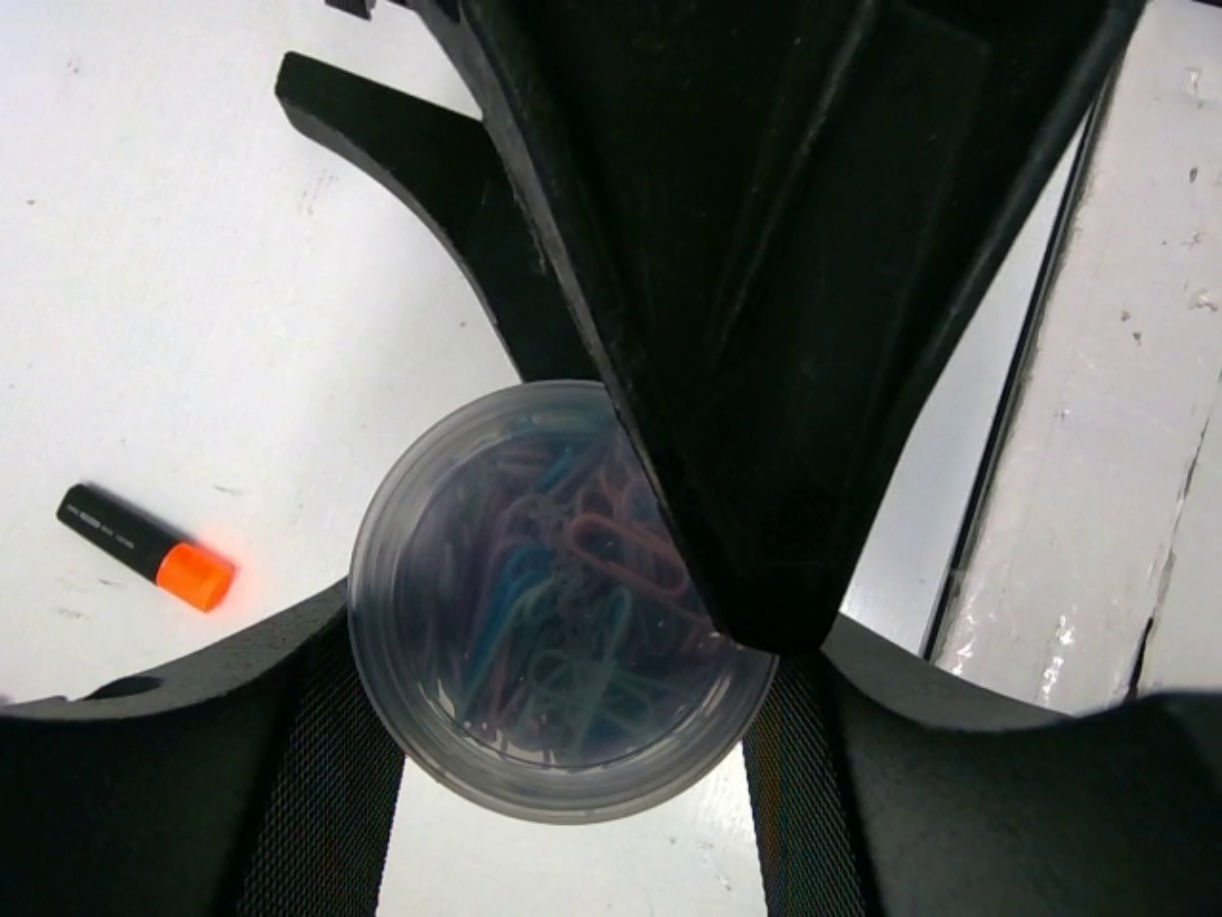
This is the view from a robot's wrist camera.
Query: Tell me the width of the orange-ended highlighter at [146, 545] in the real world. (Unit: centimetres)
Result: Around 2.8 cm
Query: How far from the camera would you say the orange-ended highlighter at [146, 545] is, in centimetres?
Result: Around 40.2 cm
